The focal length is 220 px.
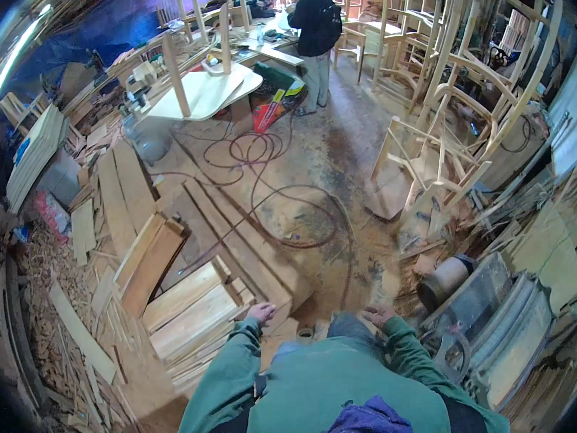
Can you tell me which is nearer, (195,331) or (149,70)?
(195,331)

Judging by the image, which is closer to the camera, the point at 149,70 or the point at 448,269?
the point at 448,269

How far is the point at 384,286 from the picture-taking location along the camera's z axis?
1.32 metres

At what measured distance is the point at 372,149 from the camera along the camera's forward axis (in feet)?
5.62

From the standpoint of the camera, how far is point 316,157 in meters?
1.75

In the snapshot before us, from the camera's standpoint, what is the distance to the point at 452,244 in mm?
1314

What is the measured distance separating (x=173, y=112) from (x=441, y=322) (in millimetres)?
1587

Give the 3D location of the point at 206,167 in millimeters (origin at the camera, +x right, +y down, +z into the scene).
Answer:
(-673, -394, 1700)

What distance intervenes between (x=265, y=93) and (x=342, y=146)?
78.3cm

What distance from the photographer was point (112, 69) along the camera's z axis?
73.54 inches

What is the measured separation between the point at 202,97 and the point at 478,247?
2106mm

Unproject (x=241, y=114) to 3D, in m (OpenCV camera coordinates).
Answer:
(-0.402, -0.858, 1.715)

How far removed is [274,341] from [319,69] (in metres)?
2.11

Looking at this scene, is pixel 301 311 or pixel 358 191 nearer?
pixel 301 311

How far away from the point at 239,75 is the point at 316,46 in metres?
0.74

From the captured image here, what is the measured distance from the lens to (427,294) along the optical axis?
99.8 cm

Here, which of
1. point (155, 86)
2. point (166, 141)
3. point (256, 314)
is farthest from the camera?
point (166, 141)

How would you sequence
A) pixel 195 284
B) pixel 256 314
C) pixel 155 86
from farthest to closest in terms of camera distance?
1. pixel 155 86
2. pixel 195 284
3. pixel 256 314

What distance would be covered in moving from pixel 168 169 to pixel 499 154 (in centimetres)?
270.5

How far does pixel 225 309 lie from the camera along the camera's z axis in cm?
98.9

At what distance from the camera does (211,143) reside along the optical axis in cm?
193.2

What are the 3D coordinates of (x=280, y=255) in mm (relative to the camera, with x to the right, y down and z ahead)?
(-49, 245, 1376)

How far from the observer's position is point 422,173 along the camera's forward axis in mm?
1290
